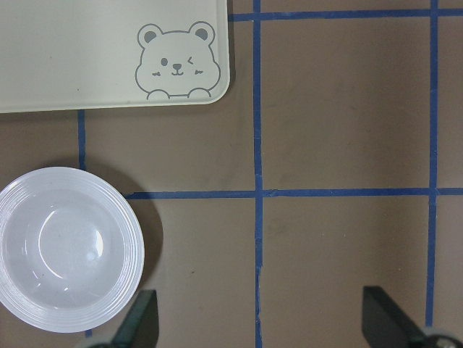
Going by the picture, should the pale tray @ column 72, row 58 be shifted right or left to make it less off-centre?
right

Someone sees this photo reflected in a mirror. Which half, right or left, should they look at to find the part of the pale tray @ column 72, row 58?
right

